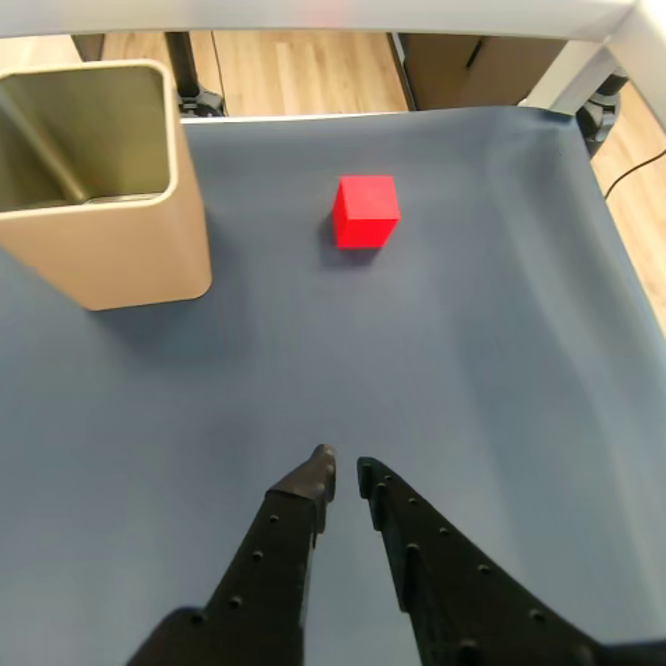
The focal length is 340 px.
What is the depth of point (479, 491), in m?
0.224
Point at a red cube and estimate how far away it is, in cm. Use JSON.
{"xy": [366, 208], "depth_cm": 24.0}
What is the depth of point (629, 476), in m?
0.235
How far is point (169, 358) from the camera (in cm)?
22.9
